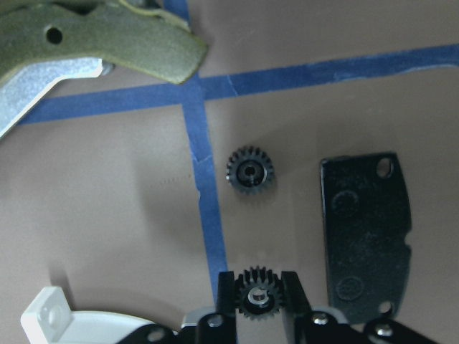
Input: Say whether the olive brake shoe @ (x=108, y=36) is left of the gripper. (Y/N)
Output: Y
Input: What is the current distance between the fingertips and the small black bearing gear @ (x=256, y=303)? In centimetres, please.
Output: 1.5 cm
